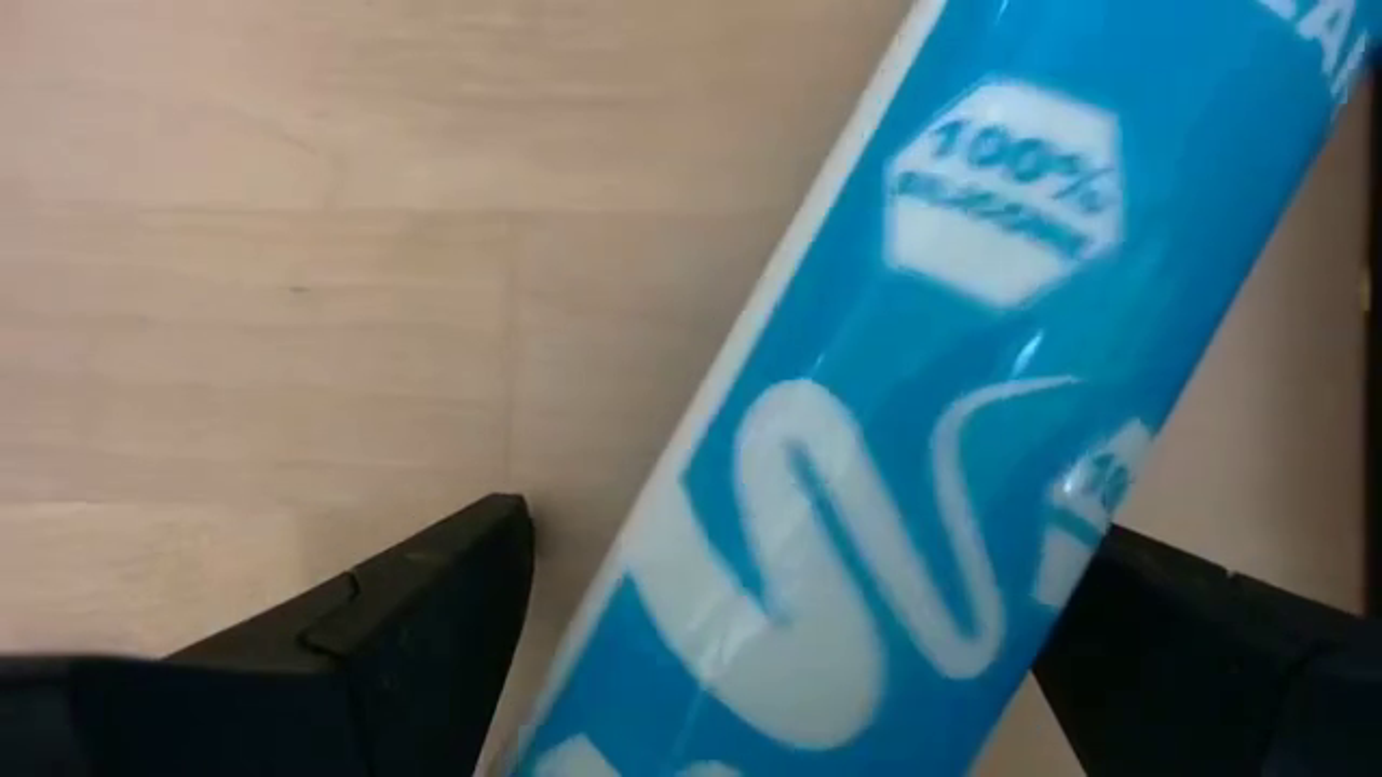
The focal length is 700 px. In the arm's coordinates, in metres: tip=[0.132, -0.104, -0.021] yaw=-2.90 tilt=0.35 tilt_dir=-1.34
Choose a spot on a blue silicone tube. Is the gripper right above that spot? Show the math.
Blue silicone tube: at (895, 475)
Where the gripper would land: (762, 512)
Error right in the image ≈ 0.009 m
Error up in the image ≈ 0.010 m
Image right, in the arm's axes = (cos(yaw), sin(yaw)) = (cos(-2.90), sin(-2.90)) = (-0.971, -0.239)
Image up, in the arm's axes = (-sin(yaw), cos(yaw)) = (0.239, -0.971)
Move = error right × image right + error up × image up = 0.009 × (-0.971, -0.239) + 0.010 × (0.239, -0.971) = (-0.006, -0.012) m
Target = tip + move = (0.132, -0.104) + (-0.006, -0.012) = (0.126, -0.116) m
Distance to move = √((-0.006)² + (-0.012)²) = 0.013 m
Lined up (within 0.02 m)? 0.013 < 0.02, so yes
